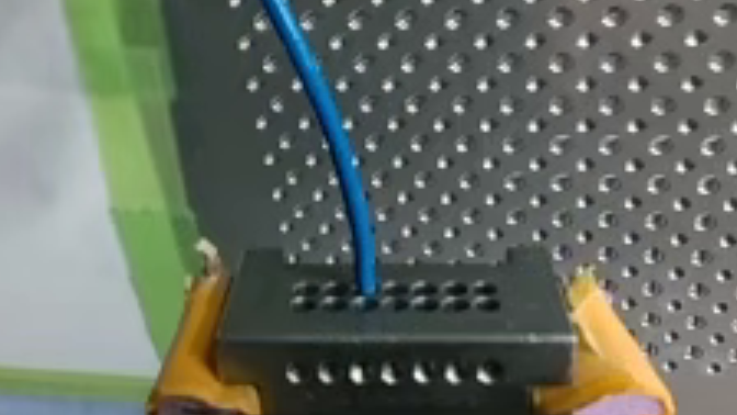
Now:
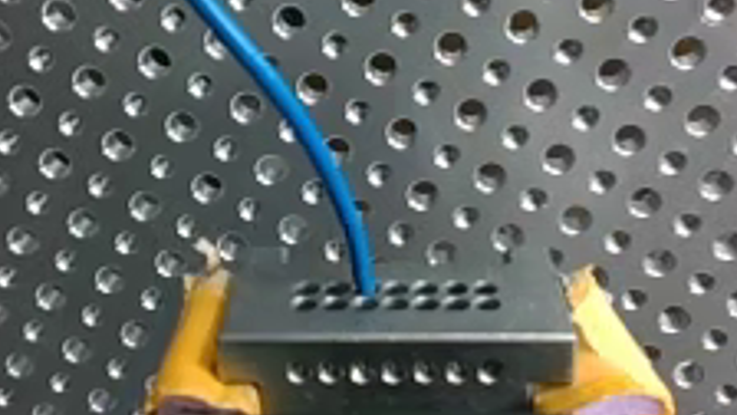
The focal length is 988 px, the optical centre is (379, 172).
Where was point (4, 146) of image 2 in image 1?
out of view
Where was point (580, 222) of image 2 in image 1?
[723, 62]
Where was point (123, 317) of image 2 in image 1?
[359, 49]
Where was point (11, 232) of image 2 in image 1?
out of view
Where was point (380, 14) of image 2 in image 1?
out of view
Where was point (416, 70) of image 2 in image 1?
out of view
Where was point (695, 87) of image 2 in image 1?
out of view
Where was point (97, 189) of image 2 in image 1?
out of view
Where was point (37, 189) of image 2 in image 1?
out of view
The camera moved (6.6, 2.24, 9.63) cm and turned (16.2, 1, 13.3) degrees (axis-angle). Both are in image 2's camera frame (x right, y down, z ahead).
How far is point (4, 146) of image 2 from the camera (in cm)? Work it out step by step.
In image 1: out of view, so can't triangulate
Depth ≈ 28.9 cm
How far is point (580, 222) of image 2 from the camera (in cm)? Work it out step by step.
In image 1: (723, 62)
Lens distortion: small
Without the rotation = (723, 62) rotated by (-16.2, -1, -13.3) degrees = (701, 266)
Shift in x = 701 - 580 = 121 px
Pixels from centre = 701 - 379 = 322 px
Depth = (focal length × move right - pixels from centre × move ahead) / shift = (988 × 6.6 - 322 × 9.63) / 121 = (6520.8 - 3100.86) / 121 = 3419.94 / 121 = 28.3 cm
